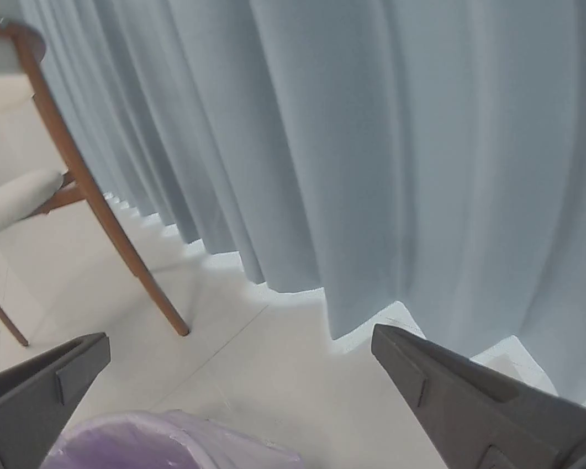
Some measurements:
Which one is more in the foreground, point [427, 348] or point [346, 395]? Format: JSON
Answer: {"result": "point [427, 348]"}
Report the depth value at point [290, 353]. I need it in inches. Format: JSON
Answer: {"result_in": 20.6}
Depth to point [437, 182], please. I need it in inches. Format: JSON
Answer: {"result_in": 12.1}
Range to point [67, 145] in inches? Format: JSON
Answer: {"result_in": 13.6}
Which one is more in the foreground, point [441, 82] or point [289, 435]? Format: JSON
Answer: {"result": "point [441, 82]"}
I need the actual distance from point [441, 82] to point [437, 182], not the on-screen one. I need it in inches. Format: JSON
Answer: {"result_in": 4.4}
